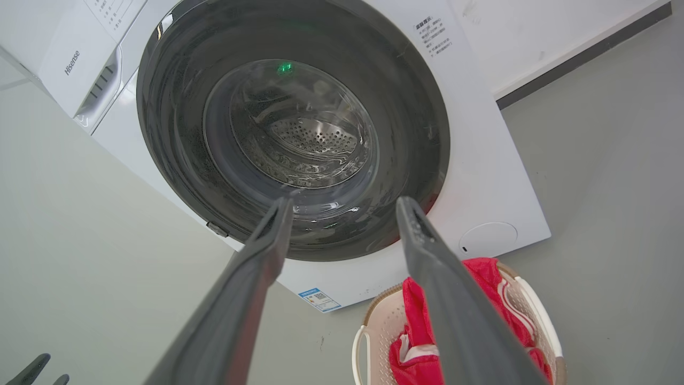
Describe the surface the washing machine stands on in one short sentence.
It stands on a plain, smooth grey floor.
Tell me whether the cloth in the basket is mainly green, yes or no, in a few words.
No, it isn't.
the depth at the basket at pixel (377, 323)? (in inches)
~21.5 inches
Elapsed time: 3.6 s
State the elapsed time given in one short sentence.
The elapsed time is 3.6 s.
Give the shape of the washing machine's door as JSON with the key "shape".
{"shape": "round"}
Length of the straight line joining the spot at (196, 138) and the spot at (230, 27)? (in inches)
~8.2 inches
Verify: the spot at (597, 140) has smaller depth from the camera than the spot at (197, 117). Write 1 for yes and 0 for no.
0
